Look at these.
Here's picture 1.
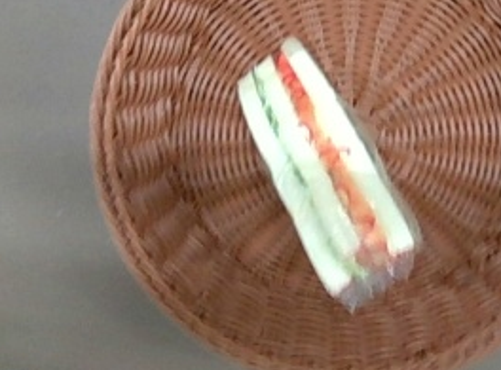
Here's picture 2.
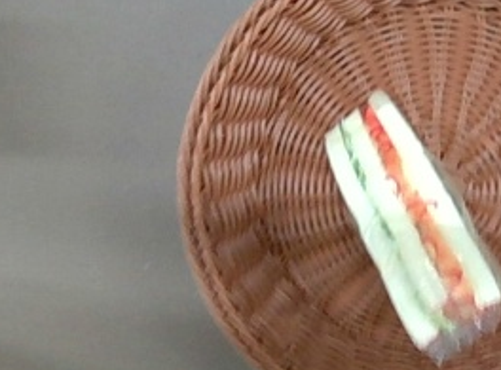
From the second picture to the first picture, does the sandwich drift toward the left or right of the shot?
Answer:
Left.
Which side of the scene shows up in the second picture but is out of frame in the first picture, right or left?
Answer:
Left.
